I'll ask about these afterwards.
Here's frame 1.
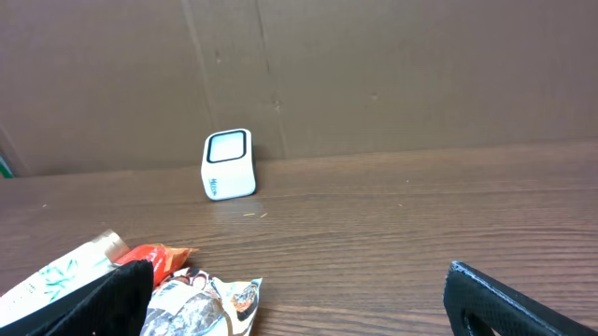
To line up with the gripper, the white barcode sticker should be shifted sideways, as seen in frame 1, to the right.
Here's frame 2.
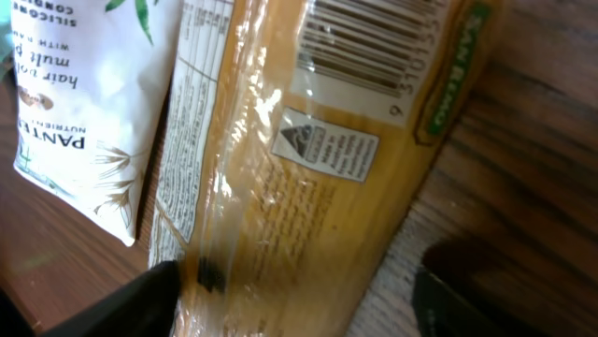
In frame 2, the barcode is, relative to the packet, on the right.
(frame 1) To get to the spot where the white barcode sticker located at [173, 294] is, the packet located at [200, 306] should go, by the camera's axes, 3.2 centimetres to the left, 0.4 centimetres up and 1.7 centimetres forward.
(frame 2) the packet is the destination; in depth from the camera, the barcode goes farther
